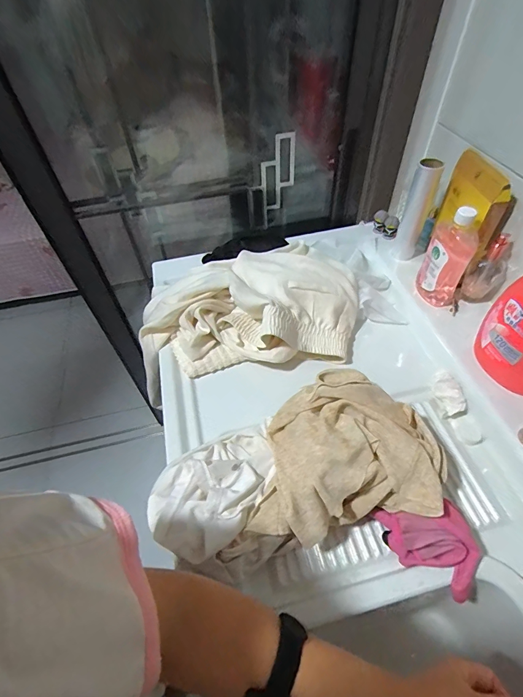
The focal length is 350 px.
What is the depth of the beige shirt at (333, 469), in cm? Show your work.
Edges: (253, 511), (443, 510)
Physical size ≈ 26.3 cm
Size in pixels = sqrt((443 - 253)^2 + (511 - 510)^2) = 190 px
Distance = focal length * physical size / size in pixels = 350 * 26.3 / 190 = 48.4 cm
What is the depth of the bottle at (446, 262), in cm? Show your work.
Edges: (468, 206), (431, 305)
Physical size ≈ 19.6 cm
Size in pixels = sqrt((468 - 431)^2 + (305 - 206)^2) = 106 px
Distance = focal length * physical size / size in pixels = 350 * 19.6 / 106 = 64.7 cm
